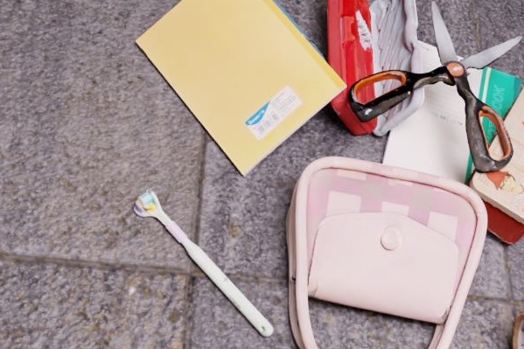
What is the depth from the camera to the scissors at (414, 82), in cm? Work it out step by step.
Opposite edges: (348, 88), (511, 159)
Real size parallel to the image plane ≈ 19.0 cm
Size in the image = √((511 − 348)² + (159 − 88)²) = 178 px
Focal length ≈ 800 px
Distance from the camera = focal length × real size ÷ size in the image = 800 × 19.0 ÷ 178 = 85.4 cm
